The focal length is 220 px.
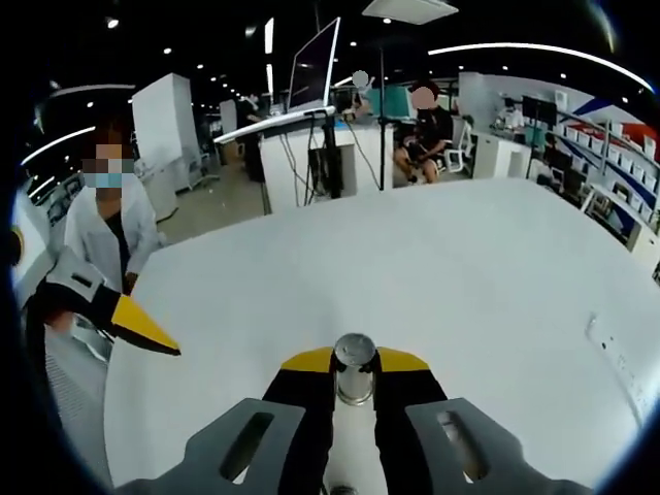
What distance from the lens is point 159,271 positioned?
0.264 m

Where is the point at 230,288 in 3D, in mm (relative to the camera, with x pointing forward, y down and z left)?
(236, 43, 134)

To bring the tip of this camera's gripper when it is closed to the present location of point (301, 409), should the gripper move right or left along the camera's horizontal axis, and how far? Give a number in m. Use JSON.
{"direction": "left", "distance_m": 0.017}

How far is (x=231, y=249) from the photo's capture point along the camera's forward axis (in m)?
0.302

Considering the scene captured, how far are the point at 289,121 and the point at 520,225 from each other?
503mm

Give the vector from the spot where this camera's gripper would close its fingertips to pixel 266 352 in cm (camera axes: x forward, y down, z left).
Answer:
(4.5, 2.6, 7.1)

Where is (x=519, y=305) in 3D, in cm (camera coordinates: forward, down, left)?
(18.2, 6.0, -19.8)

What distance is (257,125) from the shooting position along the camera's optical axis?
353 millimetres

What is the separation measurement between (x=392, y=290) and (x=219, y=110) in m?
4.668

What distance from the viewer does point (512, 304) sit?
186 millimetres

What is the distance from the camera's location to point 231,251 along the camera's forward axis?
0.977 ft

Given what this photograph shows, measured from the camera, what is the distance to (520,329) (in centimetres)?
15.9

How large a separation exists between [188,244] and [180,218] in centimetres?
270.7

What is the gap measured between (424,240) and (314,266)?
0.155m

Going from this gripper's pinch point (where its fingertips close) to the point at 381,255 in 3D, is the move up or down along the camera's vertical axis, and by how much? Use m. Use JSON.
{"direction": "up", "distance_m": 0.058}

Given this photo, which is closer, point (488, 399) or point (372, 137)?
point (488, 399)

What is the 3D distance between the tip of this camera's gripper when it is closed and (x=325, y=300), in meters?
0.095

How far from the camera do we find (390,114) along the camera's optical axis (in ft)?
4.352

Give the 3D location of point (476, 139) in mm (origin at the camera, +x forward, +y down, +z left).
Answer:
(2438, -1633, -1942)

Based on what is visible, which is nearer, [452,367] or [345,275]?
[452,367]

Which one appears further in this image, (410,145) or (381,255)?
(410,145)

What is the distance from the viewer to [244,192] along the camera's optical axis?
2.677 metres

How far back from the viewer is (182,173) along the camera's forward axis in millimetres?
2745

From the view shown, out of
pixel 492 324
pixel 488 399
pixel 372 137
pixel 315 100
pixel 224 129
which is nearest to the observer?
pixel 488 399

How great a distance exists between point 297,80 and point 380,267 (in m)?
0.638

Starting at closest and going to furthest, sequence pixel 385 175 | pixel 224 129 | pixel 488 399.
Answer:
pixel 488 399
pixel 385 175
pixel 224 129

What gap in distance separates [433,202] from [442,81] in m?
5.174
